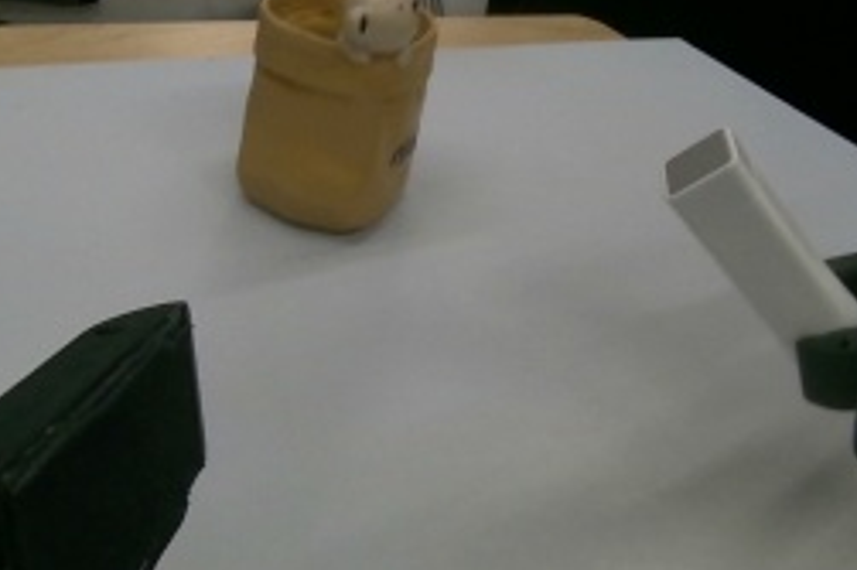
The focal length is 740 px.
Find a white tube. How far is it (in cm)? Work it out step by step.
Position in the image: (718, 196)
Edge pixels: (727, 272), (792, 223)
Apparent size = √((792 - 727)² + (272 - 223)²) = 81 px
Actual size ≈ 2.0 cm
Depth = focal length · actual size / apparent size = 740 · 2.0 / 81 = 18.3 cm
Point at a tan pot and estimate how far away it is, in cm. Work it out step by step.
Position in the image: (332, 107)
Edge pixels: (251, 93), (417, 117)
Apparent size = √((417 - 251)² + (117 - 93)²) = 168 px
Actual size ≈ 6.4 cm
Depth = focal length · actual size / apparent size = 740 · 6.4 / 168 = 28.2 cm
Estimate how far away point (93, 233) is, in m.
0.272
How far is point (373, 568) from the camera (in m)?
0.195
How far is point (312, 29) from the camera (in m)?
0.313
